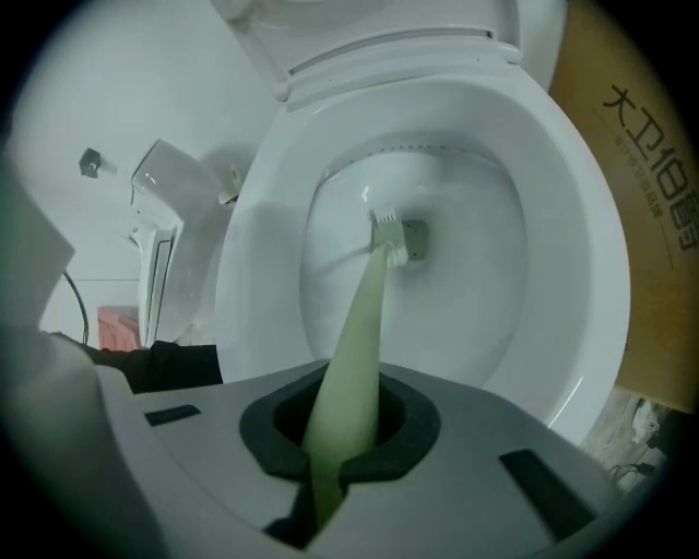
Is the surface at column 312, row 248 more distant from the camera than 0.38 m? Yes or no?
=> no
